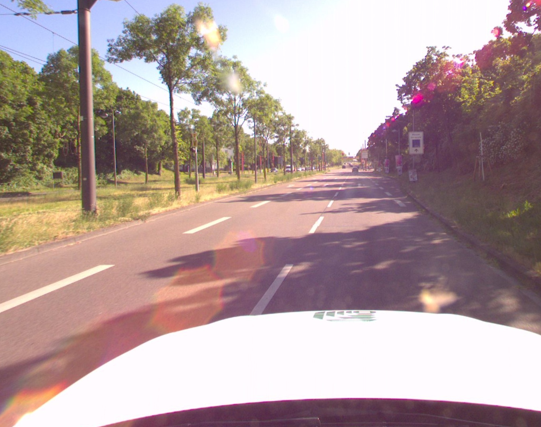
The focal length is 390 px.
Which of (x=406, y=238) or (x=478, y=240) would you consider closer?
(x=478, y=240)

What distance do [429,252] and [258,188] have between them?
21329mm

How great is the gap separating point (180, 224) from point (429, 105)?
2116 centimetres

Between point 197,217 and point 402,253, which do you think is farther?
point 197,217

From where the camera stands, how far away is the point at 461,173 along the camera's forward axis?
73.8ft

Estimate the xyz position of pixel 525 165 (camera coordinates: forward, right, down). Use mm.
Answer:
(14528, 10750, -1886)

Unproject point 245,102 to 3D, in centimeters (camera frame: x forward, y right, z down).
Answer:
(2512, -152, -715)

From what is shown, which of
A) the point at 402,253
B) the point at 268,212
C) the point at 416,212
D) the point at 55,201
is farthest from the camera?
the point at 55,201

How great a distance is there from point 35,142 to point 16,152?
527cm

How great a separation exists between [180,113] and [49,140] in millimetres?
12668

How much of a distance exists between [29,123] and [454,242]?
32.2 meters

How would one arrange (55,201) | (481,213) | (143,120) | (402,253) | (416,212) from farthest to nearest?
(143,120)
(55,201)
(416,212)
(481,213)
(402,253)

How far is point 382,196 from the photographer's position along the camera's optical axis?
64.0 ft

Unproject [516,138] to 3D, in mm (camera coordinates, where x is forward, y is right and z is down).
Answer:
(15629, 11224, -3285)

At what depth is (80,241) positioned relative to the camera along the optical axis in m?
9.13

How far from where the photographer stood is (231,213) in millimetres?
13241

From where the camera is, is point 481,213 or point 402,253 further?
point 481,213

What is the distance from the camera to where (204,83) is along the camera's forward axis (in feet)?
52.4

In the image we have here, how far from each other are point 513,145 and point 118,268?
17180 millimetres

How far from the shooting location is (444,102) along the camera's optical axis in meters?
25.7

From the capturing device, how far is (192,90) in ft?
57.4

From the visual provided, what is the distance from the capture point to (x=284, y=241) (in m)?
8.10

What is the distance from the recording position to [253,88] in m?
26.4
